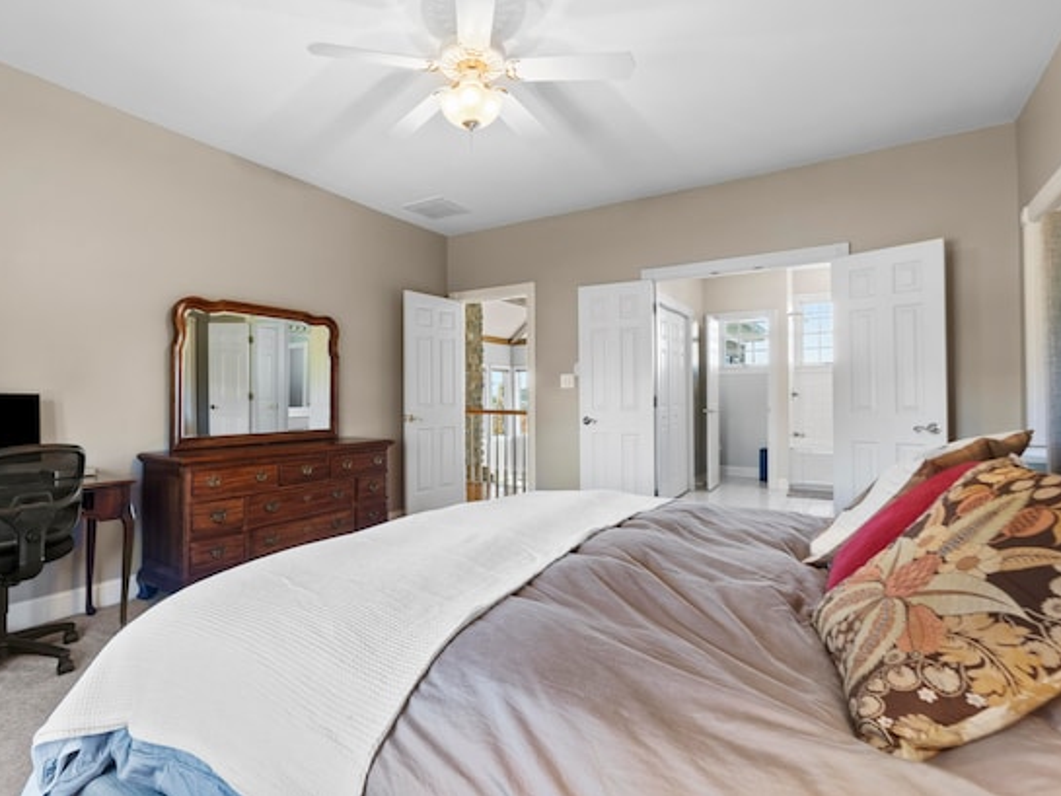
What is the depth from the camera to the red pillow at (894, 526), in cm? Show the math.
Edges: (826, 587), (970, 462)
Physical size across the view ≈ 42.8 cm
Size in pixels = √((970 − 826)² + (587 − 462)²) = 191 px
Focal length ≈ 570 px
Distance = focal length × physical size ÷ size in pixels = 570 × 42.8 ÷ 191 = 127.7 cm
